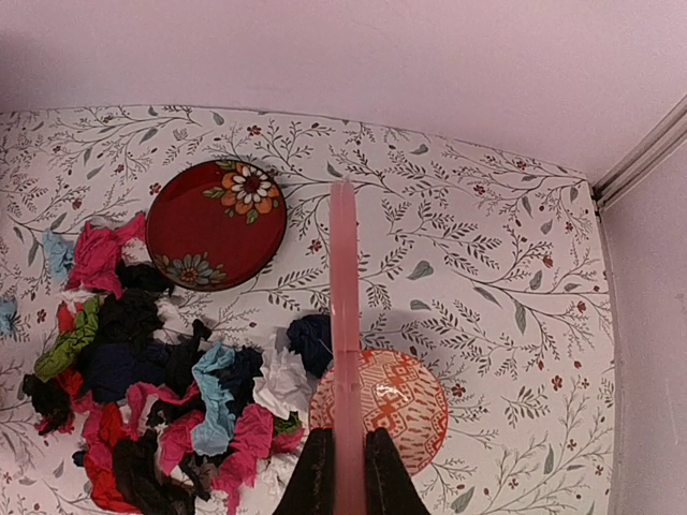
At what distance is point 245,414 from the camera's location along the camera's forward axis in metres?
0.288

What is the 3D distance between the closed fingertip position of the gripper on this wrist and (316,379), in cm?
23.9

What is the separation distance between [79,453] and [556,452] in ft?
1.680

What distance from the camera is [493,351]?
36.4 cm

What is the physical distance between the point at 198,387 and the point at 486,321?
0.995 ft

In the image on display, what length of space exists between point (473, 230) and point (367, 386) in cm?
22.2

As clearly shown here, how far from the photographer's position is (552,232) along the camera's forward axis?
0.431 meters

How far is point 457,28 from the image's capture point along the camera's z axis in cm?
31.5

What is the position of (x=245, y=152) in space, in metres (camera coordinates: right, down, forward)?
(-0.124, -0.128, 0.431)

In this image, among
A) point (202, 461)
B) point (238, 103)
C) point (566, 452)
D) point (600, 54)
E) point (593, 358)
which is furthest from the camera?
point (238, 103)

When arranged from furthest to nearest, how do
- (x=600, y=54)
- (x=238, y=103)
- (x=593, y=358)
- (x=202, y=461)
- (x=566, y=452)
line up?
(x=238, y=103) > (x=593, y=358) > (x=566, y=452) > (x=600, y=54) > (x=202, y=461)

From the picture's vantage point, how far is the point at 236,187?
40.1cm

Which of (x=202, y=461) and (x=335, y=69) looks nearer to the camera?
(x=202, y=461)

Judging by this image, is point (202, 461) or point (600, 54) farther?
point (600, 54)

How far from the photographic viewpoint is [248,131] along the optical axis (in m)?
0.445

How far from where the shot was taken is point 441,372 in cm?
35.1

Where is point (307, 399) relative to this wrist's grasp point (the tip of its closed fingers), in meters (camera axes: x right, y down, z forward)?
(-0.033, 0.069, 0.200)

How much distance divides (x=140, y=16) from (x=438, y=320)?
486 millimetres

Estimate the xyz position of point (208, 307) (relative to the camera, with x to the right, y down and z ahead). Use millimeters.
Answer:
(-139, 53, 355)

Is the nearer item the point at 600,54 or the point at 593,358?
the point at 600,54

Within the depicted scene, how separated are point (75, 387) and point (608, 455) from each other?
60.1cm

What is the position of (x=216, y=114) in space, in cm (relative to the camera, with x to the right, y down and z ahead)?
(-17.5, -19.3, 45.3)

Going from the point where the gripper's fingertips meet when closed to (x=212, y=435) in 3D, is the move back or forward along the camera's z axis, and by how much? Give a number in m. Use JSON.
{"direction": "forward", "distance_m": 0.183}

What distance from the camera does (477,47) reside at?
33.3 centimetres

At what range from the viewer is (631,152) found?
1.342 feet

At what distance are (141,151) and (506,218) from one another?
48.1 centimetres

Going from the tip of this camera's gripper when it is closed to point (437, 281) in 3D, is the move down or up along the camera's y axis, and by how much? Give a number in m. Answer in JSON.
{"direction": "up", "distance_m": 0.024}
